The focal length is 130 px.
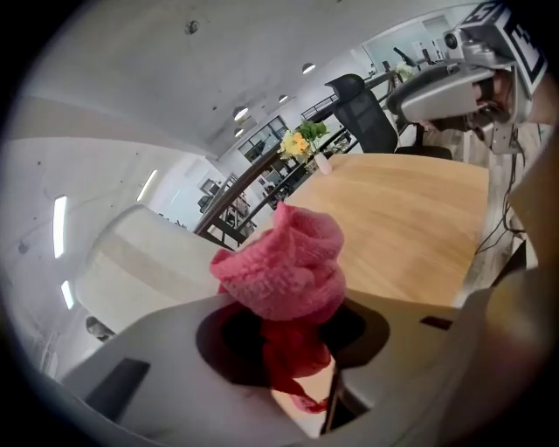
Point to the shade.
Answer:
[130,262]

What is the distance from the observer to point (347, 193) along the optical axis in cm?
49.1

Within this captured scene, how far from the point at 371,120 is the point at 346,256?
0.931 m

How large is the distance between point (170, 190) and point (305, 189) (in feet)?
17.393

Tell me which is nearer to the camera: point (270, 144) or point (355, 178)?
point (355, 178)

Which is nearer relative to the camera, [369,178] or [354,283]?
[354,283]

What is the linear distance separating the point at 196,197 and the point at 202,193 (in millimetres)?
277

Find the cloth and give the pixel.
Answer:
(284,262)

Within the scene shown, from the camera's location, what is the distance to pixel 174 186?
3727 millimetres

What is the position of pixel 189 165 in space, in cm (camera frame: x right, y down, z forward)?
(-359.2, -192.1, 387.9)

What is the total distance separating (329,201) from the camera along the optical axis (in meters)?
0.530

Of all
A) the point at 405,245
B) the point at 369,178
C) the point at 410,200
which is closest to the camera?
the point at 405,245

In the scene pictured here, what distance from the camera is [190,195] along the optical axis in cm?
408.7

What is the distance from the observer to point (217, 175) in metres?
4.519

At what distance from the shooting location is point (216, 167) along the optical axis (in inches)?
177.84

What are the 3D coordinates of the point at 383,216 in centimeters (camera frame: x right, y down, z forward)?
(27.0, -0.7, 33.6)

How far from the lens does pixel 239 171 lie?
19.707ft

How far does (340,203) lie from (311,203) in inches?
5.87

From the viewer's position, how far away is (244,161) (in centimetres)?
592.5
